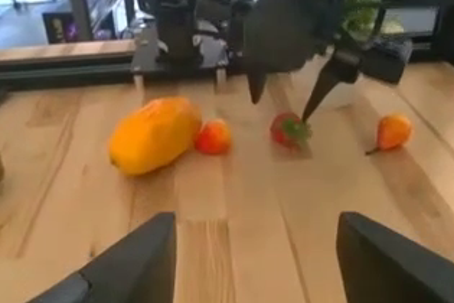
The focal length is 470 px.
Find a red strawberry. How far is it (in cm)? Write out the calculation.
Position in the image: (291, 132)
Endpoints: (274, 121), (304, 141)
Span in pixels = sqrt((304 - 274)**2 + (141 - 121)**2) = 36 px
Physical span ~ 3.4 cm
Depth = focal length * physical span / span in pixels = 470 * 3.4 / 36 = 44.4 cm
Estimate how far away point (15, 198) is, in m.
0.408
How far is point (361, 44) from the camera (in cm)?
37.1
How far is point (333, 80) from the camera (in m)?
0.391
